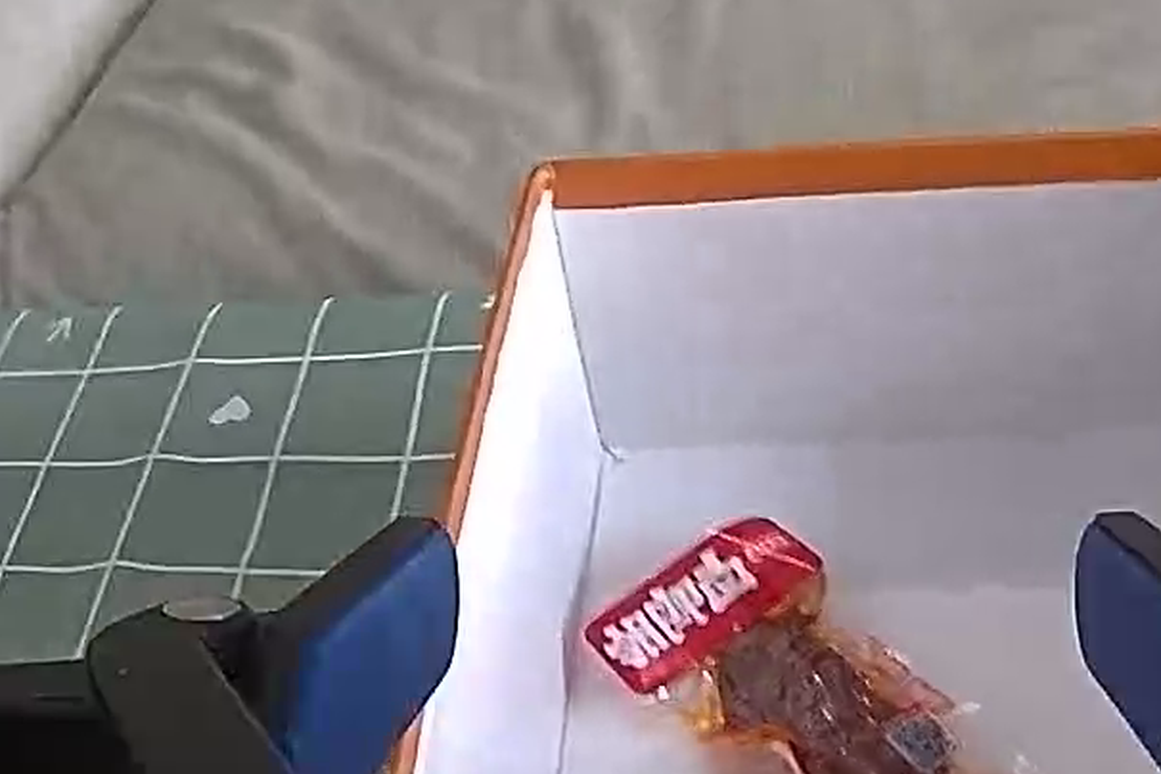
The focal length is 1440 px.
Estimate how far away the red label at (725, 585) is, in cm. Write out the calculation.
Actual span ≈ 6.4 cm
Edges: (607, 666), (796, 537)
Apparent span = √((796 - 607)² + (666 - 537)²) = 229 px
Distance = focal length · actual span / apparent span = 1440 · 6.4 / 229 = 40.2 cm
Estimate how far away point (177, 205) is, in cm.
59.5
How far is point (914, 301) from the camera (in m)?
0.410
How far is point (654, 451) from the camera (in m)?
0.449
